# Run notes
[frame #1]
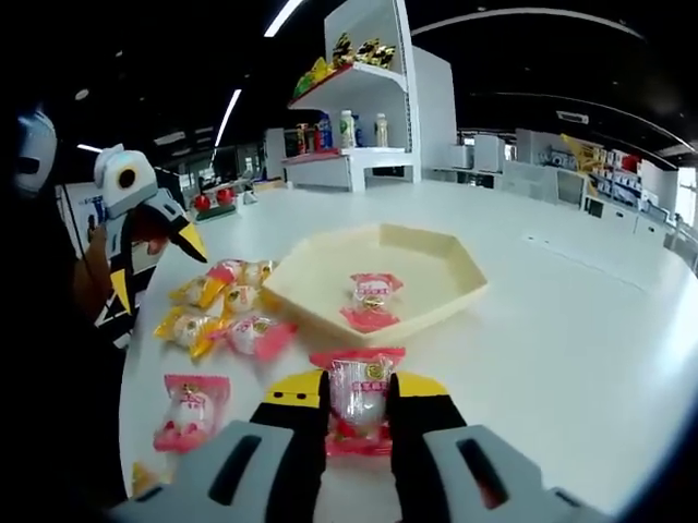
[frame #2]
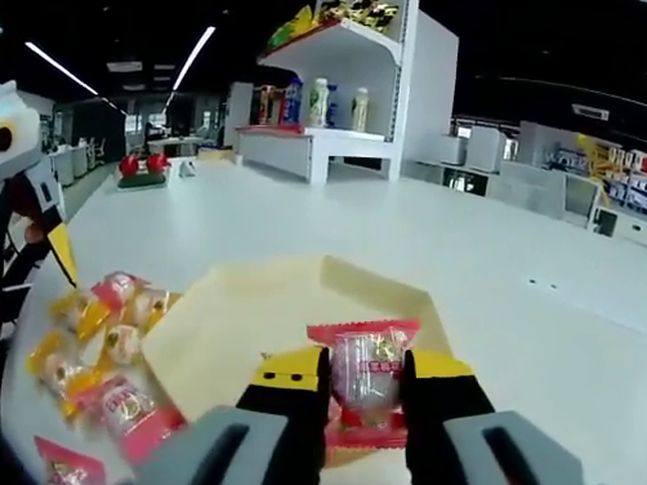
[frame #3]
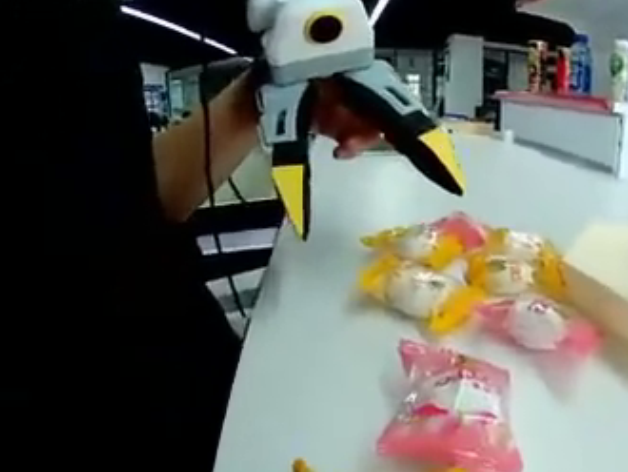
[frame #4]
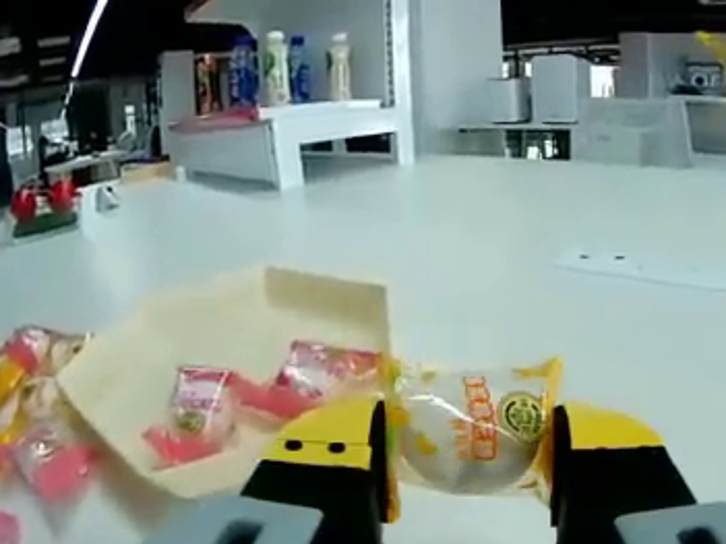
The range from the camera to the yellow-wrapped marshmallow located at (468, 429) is 0.096 m.
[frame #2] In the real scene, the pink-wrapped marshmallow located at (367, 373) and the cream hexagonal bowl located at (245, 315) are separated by 0.152 m, point to point.
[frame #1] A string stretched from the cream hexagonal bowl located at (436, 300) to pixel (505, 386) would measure 0.100 m.
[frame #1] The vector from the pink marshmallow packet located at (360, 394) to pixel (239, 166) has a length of 5.975 m.
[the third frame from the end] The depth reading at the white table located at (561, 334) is 0.182 m.
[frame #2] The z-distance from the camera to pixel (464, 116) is 4.351 m.
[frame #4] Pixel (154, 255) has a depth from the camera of 0.517 m.
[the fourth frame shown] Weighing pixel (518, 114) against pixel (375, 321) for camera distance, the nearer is pixel (375, 321).
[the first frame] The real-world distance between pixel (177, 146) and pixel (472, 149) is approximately 5.585 m.
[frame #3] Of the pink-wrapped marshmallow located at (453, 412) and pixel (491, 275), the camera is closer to the pink-wrapped marshmallow located at (453, 412).
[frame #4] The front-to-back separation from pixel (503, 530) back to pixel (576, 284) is 0.180 m.
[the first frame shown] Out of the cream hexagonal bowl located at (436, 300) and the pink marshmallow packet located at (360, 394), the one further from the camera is the cream hexagonal bowl.
